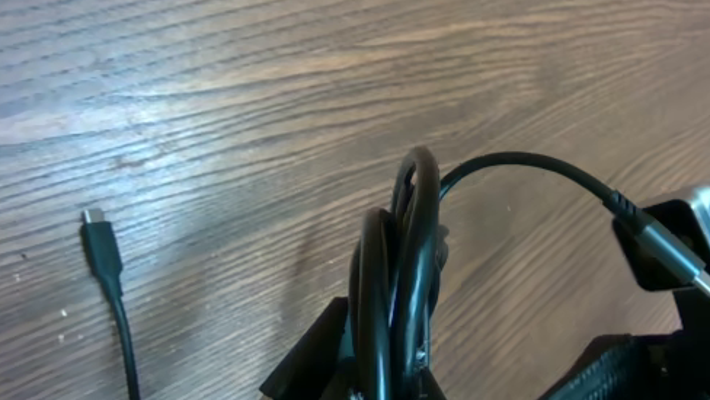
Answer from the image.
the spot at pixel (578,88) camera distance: 0.416 meters
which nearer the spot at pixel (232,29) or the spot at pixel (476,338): The spot at pixel (232,29)
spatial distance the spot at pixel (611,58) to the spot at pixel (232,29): 0.372 meters
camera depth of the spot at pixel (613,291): 0.422 meters
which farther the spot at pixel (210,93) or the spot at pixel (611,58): The spot at pixel (611,58)
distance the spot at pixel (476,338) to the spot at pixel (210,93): 0.236 meters
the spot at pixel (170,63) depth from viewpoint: 0.241 meters
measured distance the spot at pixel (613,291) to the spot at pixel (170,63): 0.408 meters
